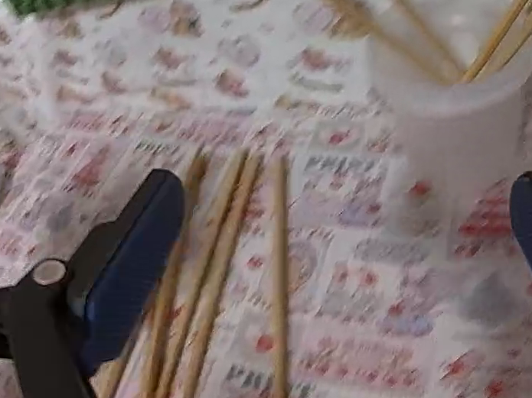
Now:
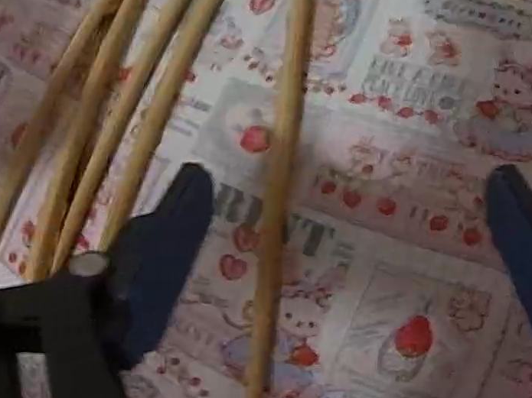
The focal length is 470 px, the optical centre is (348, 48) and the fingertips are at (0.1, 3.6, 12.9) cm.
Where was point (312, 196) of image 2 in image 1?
[300, 370]
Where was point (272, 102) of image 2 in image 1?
[270, 321]
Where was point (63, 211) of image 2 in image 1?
[152, 396]
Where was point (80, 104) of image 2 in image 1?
[152, 331]
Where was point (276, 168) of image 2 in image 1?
[278, 356]
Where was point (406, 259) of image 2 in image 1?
[356, 396]
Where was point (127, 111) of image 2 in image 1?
[183, 334]
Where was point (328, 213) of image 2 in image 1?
[310, 378]
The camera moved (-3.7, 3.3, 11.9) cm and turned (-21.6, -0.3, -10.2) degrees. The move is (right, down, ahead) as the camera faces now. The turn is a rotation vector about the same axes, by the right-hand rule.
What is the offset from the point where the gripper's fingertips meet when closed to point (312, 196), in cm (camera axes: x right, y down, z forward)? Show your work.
In image 1: (300, 370)
Lens distortion: too large to triangulate
Depth ≈ 14.2 cm
Right of the camera ≈ -1.1 cm
Down from the camera ≈ 4.7 cm
From the fingertips = (right, down, depth) − fingertips = (-1.1, 4.7, 14.2) − (0.1, 3.6, 12.9) = (-1.2, 1.1, 1.3) cm
Between the fingers? maybe
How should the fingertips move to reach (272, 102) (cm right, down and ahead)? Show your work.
In image 1: (270, 321)
Lens distortion: too large to triangulate
Depth ≈ 16.2 cm
Right of the camera = (x − centre x) × depth / focal length = (272 − 348) × 16.2 / 470 = -2.6 cm
Down from the camera = (y − centre y) × depth / focal length = (102 − 48) × 16.2 / 470 = 1.9 cm
From the fingertips = (right, down, depth) − fingertips = (-2.6, 1.9, 16.2) − (0.1, 3.6, 12.9) = (-2.7, -1.7, 3.3) cm
Between the fingers? no
